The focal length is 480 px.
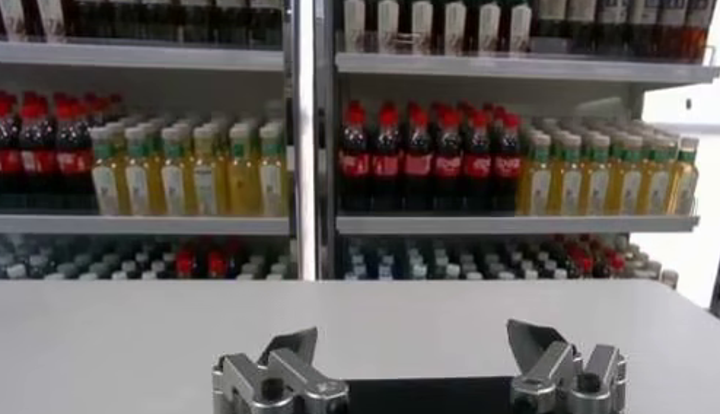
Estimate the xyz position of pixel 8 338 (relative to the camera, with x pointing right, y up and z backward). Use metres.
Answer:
(-0.323, -0.122, -0.467)

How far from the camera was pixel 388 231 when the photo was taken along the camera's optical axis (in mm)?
1104

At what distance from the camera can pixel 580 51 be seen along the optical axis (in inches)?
42.59

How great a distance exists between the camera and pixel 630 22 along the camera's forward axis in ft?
3.484

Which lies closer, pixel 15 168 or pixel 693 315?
pixel 693 315

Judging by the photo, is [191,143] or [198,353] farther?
[191,143]

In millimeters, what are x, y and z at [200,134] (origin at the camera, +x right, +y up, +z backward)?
(-347, 157, -1103)

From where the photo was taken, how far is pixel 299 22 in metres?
0.921

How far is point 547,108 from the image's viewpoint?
4.567 ft

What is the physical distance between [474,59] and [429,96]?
332 millimetres

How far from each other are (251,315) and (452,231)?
0.683m

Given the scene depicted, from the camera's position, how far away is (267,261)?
1287 mm

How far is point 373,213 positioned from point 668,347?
2.465 ft

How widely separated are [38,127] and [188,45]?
368 millimetres

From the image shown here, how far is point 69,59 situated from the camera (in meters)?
1.063

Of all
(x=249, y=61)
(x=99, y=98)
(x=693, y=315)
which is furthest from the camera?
(x=99, y=98)

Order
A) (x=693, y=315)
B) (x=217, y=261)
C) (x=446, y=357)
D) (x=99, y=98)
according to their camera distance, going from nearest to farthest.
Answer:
(x=446, y=357), (x=693, y=315), (x=217, y=261), (x=99, y=98)

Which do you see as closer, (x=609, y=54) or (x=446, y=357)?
(x=446, y=357)

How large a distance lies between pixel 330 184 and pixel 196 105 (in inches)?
21.54

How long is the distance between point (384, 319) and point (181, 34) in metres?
0.861

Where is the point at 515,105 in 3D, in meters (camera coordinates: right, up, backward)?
(0.453, 0.295, -1.386)

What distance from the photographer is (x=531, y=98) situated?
4.536 ft

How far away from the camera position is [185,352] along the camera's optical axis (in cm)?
44.2
